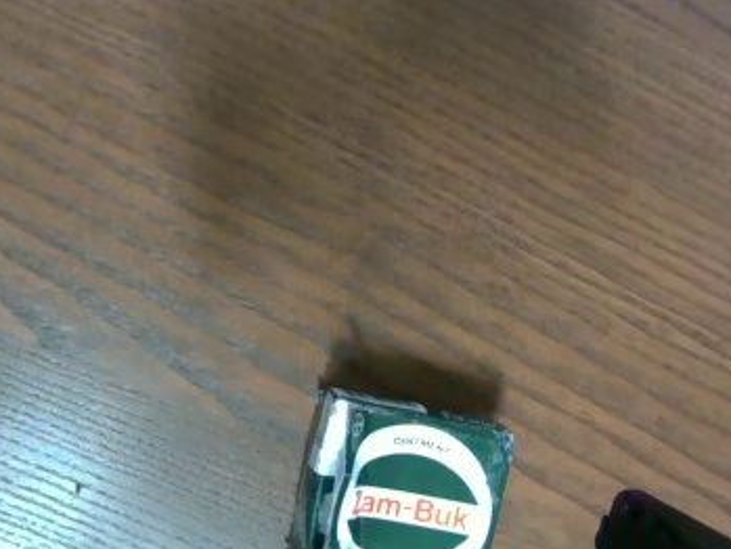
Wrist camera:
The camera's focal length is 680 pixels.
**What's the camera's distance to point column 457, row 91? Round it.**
25 cm

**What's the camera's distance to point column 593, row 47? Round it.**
26 cm

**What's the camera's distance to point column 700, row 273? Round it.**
27 cm

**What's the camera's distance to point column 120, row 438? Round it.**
23 cm

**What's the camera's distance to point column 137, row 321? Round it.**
23 cm

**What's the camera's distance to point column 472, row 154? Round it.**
25 cm

